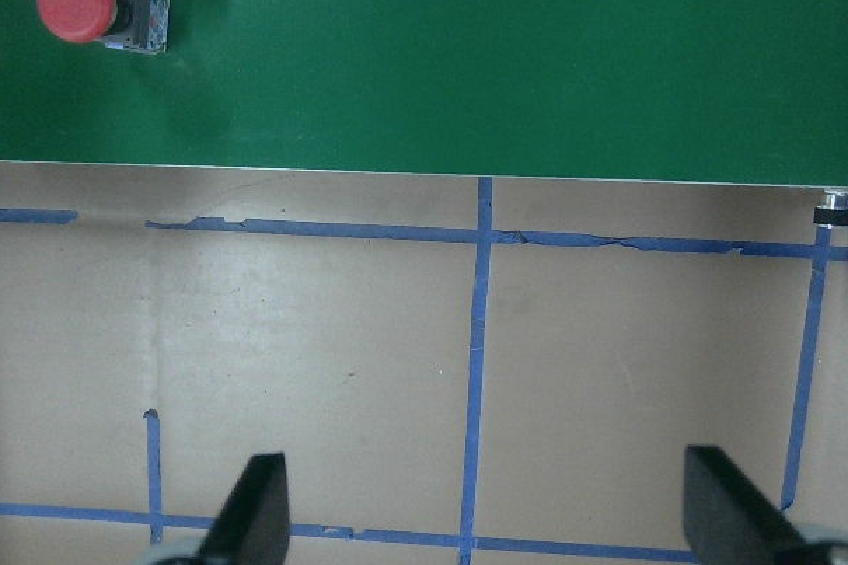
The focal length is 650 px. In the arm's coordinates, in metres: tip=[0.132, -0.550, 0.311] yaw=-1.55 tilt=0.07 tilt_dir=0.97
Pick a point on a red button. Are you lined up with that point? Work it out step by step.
Red button: at (76, 0)
Where the gripper would land: (474, 276)
Error right in the image ≈ -0.201 m
Error up in the image ≈ 0.167 m
Image right, in the arm's axes = (cos(yaw), sin(yaw)) = (cos(-1.55), sin(-1.55)) = (0.021, -1.000)
Image up, in the arm's axes = (-sin(yaw), cos(yaw)) = (1.000, 0.021)
Move = error right · image right + error up · image up = -0.201 · (0.021, -1.000) + 0.167 · (1.000, 0.021) = (0.163, 0.205) m
Goal = tip + move = (0.132, -0.550) + (0.163, 0.205) = (0.295, -0.345) m
Length of the move = √(0.163² + 0.205²) = 0.262 m
Lined up (within 0.02 m)? 0.262 ≥ 0.02, so no
